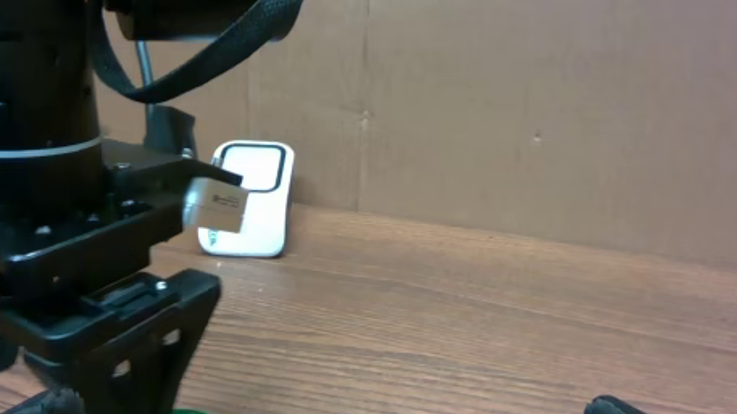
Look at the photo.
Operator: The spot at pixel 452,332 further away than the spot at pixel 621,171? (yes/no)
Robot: No.
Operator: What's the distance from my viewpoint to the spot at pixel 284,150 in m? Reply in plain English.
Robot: Roughly 0.580 m from the viewpoint.
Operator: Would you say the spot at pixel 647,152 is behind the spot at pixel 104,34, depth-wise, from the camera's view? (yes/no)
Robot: Yes.
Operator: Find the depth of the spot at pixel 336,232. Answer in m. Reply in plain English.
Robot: 0.600 m or so.
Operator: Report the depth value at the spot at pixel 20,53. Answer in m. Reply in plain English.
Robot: Somewhere near 0.143 m.
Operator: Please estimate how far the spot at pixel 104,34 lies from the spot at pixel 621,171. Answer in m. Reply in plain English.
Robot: Just about 0.533 m.
